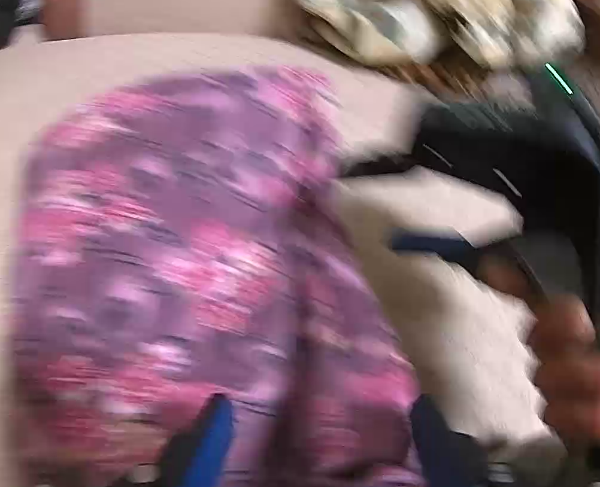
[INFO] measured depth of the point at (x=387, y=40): 0.466 m.
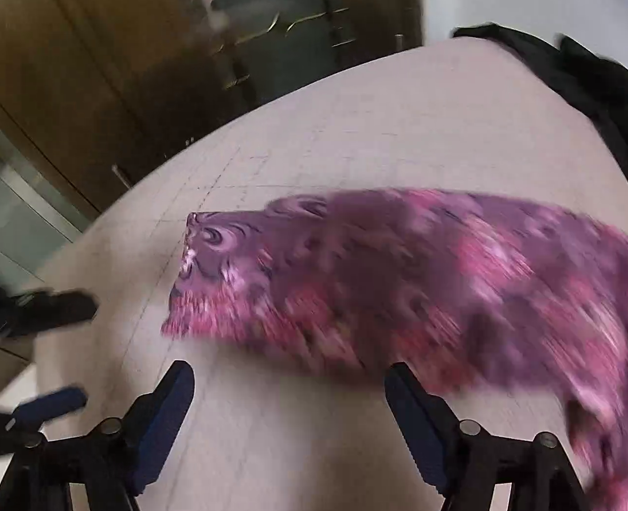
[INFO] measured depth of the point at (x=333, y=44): 0.585 m.
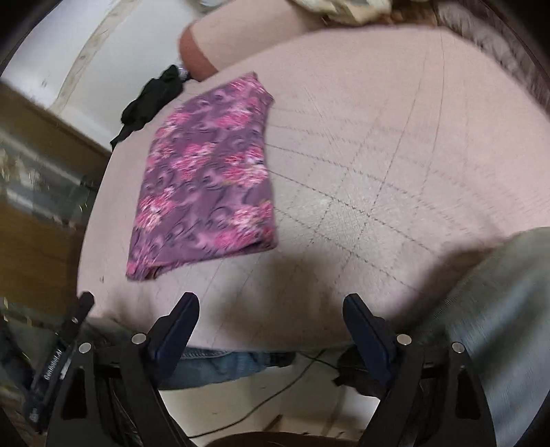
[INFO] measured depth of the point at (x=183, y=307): 0.091 m.
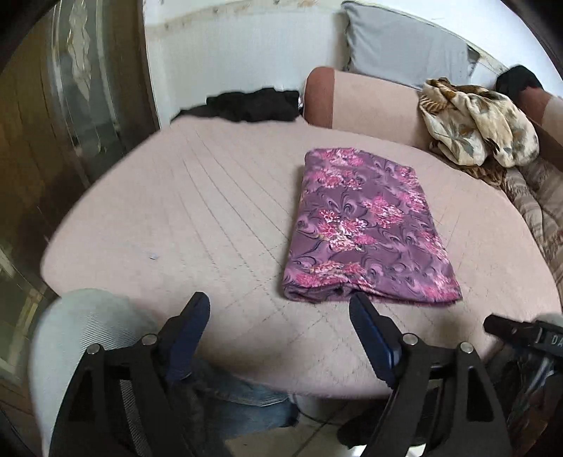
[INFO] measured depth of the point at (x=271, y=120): 0.617 m.
